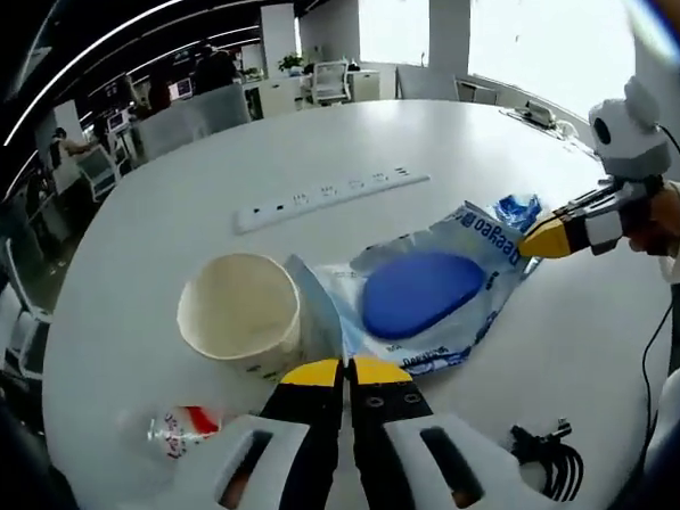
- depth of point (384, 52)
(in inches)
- ~104.2 inches
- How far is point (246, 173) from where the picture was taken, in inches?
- ~15.5 inches
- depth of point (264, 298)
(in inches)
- ~5.9 inches
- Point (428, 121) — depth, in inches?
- ~23.4 inches
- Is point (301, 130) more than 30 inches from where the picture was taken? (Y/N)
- N
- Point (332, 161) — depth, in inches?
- ~15.8 inches
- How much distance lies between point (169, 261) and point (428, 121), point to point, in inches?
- ~28.0 inches
